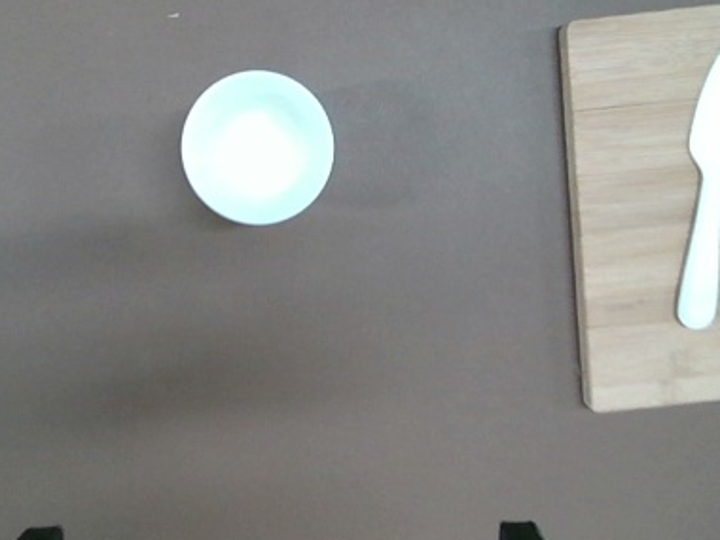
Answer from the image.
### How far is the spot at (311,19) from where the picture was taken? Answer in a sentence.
From the viewpoint of this photo, the spot at (311,19) is 0.434 m away.

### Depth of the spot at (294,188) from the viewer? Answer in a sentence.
The spot at (294,188) is at a depth of 0.393 m.

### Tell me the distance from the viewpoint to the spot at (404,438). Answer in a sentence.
The image puts the spot at (404,438) at a depth of 0.471 m.

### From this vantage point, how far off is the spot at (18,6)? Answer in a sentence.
The camera's distance to the spot at (18,6) comes out to 0.426 m.

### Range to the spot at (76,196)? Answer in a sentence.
From the viewpoint of this photo, the spot at (76,196) is 0.443 m away.

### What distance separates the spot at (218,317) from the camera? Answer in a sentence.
Looking through the camera, the spot at (218,317) is about 0.456 m away.

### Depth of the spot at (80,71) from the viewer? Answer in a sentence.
In this image, the depth of the spot at (80,71) is roughly 0.433 m.

